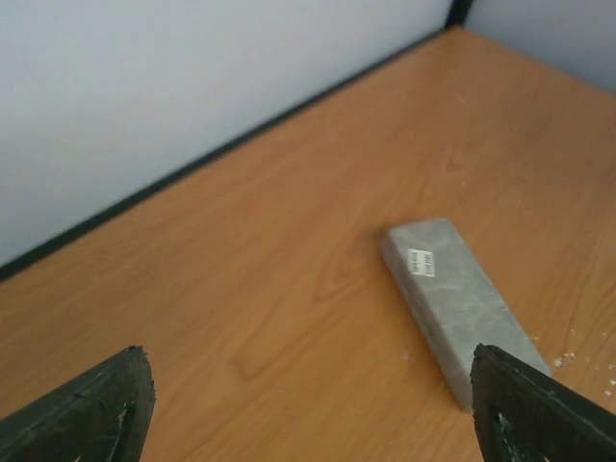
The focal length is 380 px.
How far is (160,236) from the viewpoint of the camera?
35.8cm

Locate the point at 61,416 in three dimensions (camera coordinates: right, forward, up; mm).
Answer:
(-40, 62, -30)

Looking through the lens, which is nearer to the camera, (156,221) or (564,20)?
(156,221)

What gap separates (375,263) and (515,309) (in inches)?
5.16

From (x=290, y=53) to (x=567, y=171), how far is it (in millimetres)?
368

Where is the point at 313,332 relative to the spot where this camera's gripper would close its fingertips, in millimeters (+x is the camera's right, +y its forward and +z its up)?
(6, 218, -48)

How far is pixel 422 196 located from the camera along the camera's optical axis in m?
0.410

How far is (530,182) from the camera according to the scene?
0.436m

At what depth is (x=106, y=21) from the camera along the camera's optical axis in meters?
0.291

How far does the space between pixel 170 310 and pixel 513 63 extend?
623mm

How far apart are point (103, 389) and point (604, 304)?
0.422m

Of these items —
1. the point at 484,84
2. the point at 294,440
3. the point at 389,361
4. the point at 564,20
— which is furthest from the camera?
the point at 564,20

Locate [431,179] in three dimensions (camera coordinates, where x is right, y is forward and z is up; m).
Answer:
(0.144, 0.428, 0.060)

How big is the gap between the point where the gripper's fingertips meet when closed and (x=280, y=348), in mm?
218

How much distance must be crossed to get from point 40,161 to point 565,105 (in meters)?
0.648

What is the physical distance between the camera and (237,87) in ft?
1.421

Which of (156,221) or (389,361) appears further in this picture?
(156,221)

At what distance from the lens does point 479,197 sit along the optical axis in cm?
41.5

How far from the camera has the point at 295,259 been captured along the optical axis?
0.353 meters

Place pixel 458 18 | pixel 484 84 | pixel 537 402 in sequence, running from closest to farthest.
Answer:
pixel 537 402, pixel 484 84, pixel 458 18

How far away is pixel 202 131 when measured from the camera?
43.2 cm

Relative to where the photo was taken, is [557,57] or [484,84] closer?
[484,84]

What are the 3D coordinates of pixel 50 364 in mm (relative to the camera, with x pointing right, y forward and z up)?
(-194, 284, -101)

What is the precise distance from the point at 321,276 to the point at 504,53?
53.0 cm

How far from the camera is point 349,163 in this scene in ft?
1.423

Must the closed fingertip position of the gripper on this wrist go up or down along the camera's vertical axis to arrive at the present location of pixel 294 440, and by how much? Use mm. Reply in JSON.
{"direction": "down", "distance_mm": 113}

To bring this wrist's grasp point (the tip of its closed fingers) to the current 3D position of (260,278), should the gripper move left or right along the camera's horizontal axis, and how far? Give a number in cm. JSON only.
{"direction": "left", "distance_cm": 4.1}
